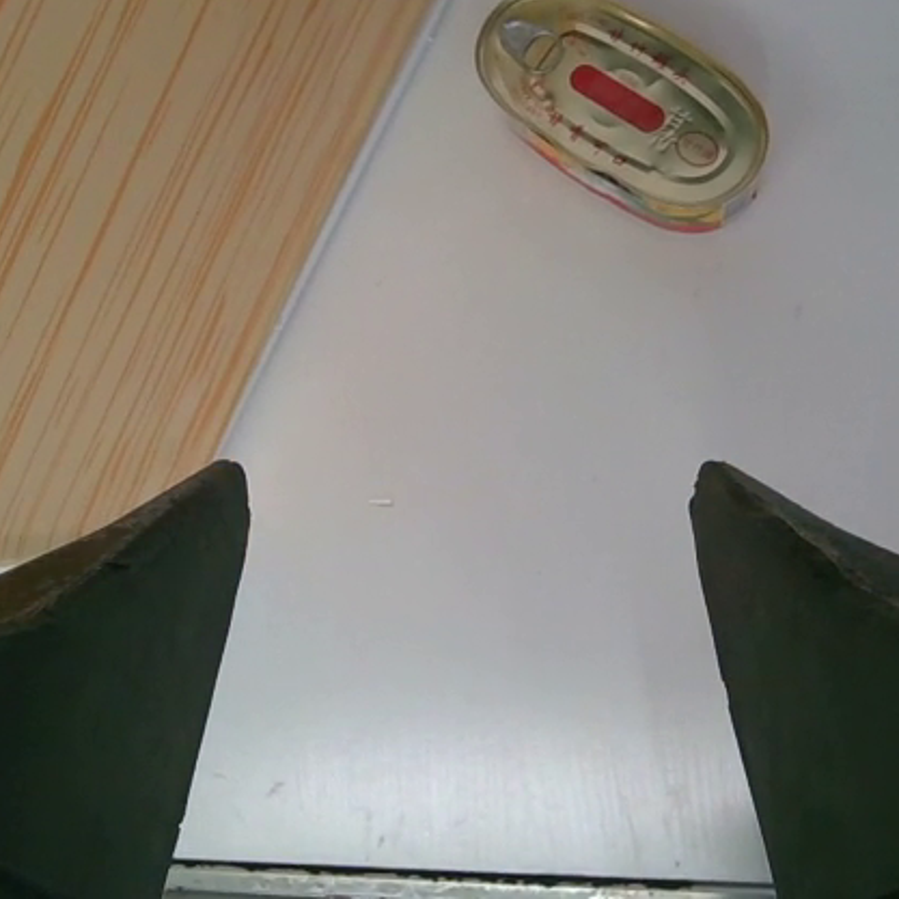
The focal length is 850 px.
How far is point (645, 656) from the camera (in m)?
0.388
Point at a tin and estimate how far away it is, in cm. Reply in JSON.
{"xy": [637, 113], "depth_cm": 37.9}
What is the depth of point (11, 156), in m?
0.265
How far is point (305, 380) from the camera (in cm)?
44.6
